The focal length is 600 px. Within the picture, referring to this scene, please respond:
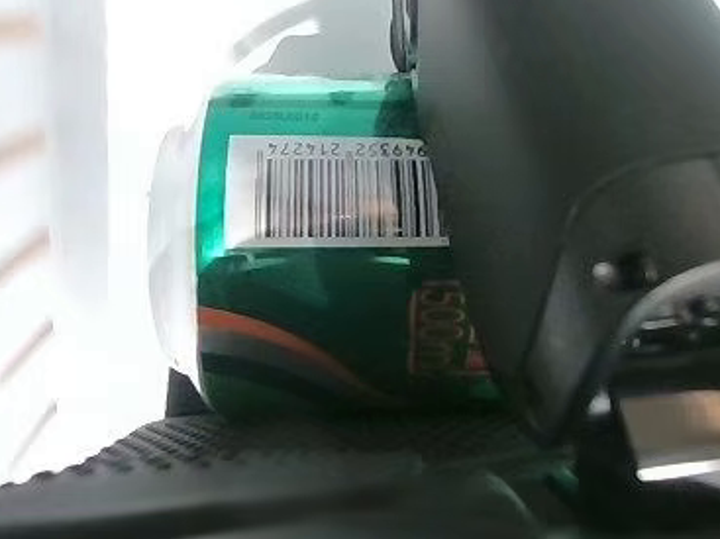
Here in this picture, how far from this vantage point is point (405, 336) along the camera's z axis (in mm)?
72

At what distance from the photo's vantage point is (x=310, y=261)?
6.9cm

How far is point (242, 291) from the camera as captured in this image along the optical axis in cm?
7.1

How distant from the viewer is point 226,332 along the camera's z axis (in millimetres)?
73

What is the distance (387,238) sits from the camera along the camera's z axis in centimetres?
6.9

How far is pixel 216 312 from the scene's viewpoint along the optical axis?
72 millimetres

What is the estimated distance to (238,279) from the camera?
2.77 inches

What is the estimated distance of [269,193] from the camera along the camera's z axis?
0.071 m

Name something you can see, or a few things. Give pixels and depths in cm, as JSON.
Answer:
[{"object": "can", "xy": [322, 275], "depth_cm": 7.0}]
